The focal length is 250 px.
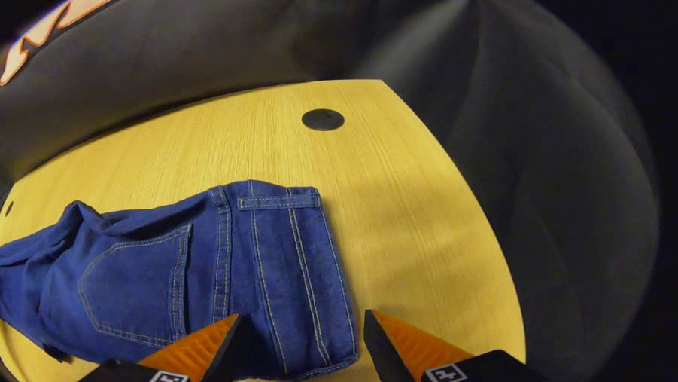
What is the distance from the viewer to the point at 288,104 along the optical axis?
33.7 cm

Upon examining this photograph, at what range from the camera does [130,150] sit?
0.265 meters

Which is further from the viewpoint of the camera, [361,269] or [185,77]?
[185,77]

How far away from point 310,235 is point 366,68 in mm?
384

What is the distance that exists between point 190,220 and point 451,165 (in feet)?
0.930

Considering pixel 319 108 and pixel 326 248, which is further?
pixel 319 108

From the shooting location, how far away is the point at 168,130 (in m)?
0.293

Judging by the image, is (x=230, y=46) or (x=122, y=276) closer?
(x=122, y=276)

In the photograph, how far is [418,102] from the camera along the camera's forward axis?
1.612ft

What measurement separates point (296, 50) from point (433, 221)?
1.140 ft

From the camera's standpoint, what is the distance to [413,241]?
19.7 cm

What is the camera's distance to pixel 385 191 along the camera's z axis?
23.2 centimetres

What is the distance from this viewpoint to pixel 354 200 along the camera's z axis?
221mm

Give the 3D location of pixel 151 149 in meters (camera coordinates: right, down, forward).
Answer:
(-0.258, -0.077, 0.263)

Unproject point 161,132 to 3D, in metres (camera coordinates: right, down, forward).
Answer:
(-0.267, -0.115, 0.292)

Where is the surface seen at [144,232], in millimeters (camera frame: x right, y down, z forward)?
(-166, 36, 157)

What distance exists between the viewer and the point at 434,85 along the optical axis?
451 mm

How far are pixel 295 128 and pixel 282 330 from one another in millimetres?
254

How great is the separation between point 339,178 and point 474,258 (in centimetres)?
15.6

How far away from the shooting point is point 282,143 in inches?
10.70

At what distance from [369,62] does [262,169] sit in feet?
1.058
